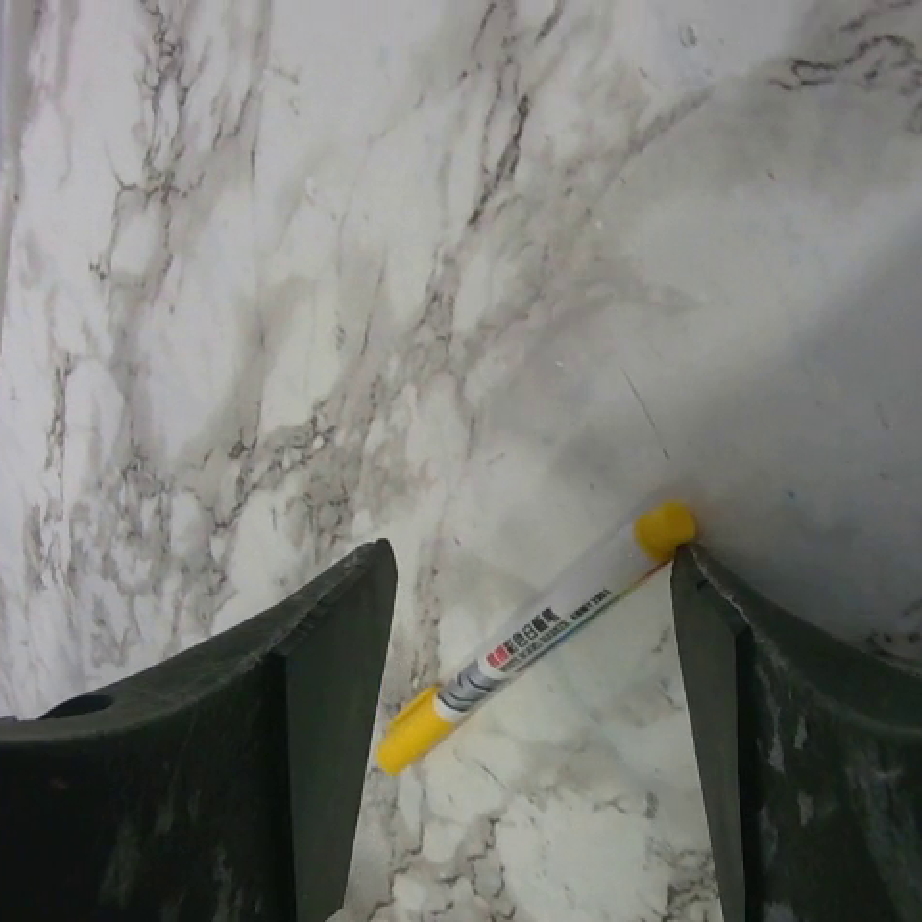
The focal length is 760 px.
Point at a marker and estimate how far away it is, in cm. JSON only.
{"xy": [617, 565], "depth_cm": 15.9}
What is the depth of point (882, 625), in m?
0.13
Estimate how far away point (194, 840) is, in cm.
6.8
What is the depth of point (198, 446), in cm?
28.6
